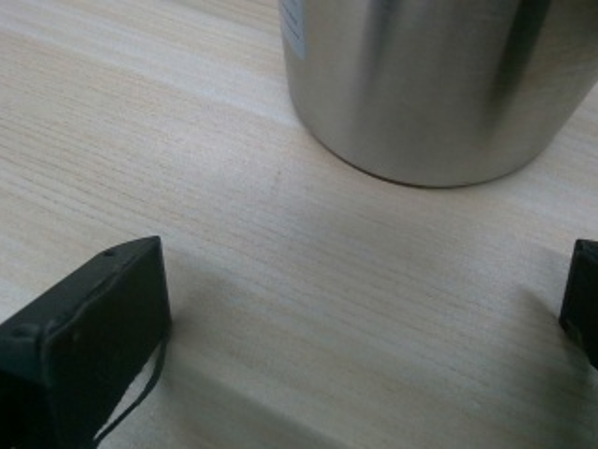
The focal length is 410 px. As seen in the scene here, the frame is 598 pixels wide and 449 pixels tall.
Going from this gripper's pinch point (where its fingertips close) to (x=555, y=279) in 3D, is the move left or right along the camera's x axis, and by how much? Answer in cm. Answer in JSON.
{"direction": "right", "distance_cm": 4.7}

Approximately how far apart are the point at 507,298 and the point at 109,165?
0.114 metres

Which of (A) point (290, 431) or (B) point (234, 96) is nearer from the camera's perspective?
(A) point (290, 431)

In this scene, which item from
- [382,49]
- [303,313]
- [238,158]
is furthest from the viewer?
[238,158]

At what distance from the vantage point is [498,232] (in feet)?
0.340

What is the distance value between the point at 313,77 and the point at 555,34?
5.2 cm

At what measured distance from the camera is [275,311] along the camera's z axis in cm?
9.8

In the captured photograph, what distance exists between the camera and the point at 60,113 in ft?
0.431

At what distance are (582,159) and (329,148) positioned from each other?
74mm

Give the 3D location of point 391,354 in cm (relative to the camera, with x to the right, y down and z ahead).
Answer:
(2.1, 3.0, 9.2)

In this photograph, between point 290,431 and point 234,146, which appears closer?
point 290,431

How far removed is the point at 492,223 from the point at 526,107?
3.3 centimetres

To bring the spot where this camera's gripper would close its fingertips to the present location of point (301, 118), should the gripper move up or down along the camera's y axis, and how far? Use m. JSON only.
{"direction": "up", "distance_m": 0.039}

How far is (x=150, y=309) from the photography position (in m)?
0.078

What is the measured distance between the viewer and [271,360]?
0.093 m

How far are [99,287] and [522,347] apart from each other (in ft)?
0.290

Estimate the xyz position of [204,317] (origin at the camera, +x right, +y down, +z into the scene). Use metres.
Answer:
(-0.022, 0.022, 0.099)

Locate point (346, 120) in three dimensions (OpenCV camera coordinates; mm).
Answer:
(12, -26, 100)

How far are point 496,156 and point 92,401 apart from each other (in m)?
0.098

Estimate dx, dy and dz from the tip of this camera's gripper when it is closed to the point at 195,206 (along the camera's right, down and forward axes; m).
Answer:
(-0.045, -0.011, 0.002)

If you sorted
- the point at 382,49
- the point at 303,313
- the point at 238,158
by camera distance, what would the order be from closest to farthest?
the point at 382,49 → the point at 303,313 → the point at 238,158

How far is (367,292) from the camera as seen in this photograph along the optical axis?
99mm

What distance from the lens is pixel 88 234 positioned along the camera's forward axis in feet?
0.365

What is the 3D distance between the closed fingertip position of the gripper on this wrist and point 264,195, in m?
0.030

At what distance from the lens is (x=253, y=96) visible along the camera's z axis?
0.130m

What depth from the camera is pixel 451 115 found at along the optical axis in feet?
0.279

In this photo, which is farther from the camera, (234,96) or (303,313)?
(234,96)
